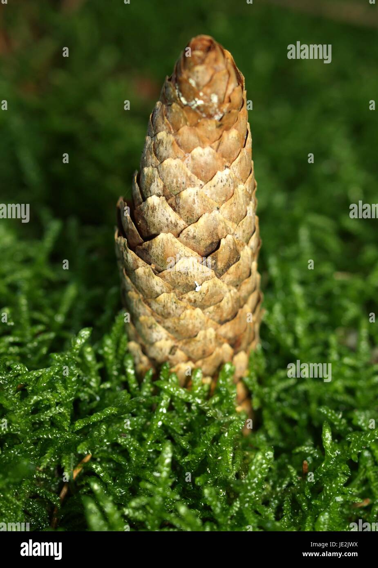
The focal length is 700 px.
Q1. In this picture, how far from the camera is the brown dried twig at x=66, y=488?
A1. 175 millimeters

